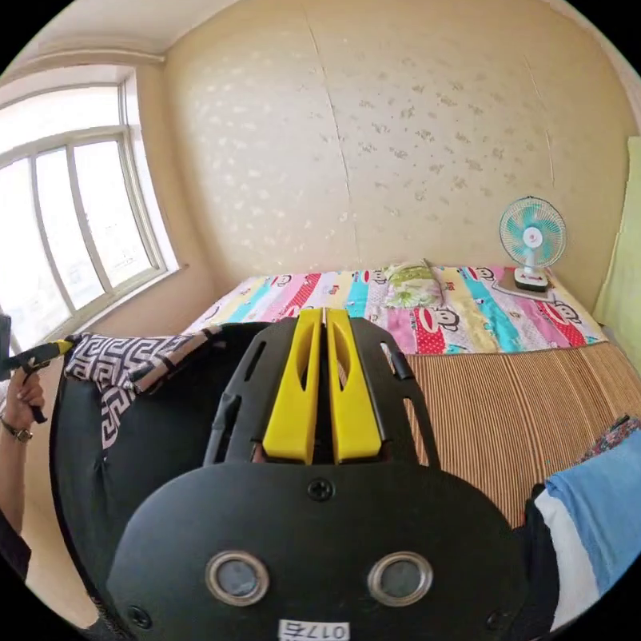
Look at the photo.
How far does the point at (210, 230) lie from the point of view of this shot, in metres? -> Around 1.863 metres.
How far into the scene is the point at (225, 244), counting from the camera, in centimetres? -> About 189.4 centimetres from the camera.
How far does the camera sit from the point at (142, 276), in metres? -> The depth is 1.590 metres.
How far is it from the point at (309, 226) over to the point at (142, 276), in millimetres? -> Roughly 1520 millimetres.
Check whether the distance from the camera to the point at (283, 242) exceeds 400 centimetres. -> No
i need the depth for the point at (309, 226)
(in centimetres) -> Somewhere near 159.6 centimetres.
